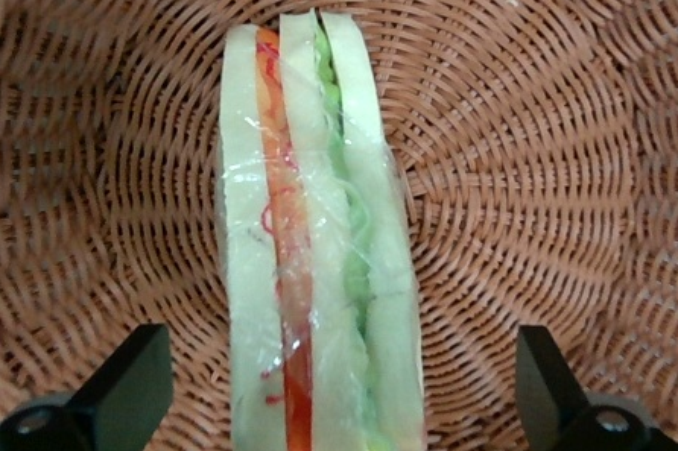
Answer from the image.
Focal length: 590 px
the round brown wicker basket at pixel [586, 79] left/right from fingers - right 3.5 in
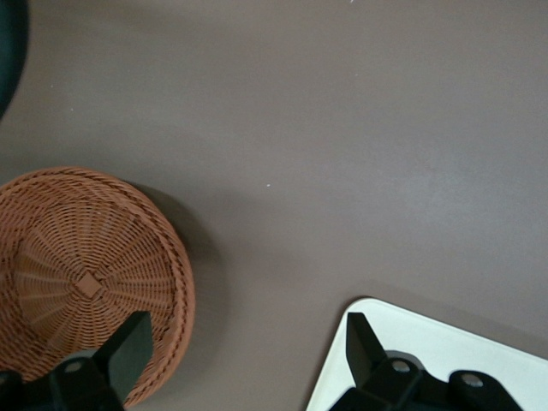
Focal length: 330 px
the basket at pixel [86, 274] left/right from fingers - left 8.8 in
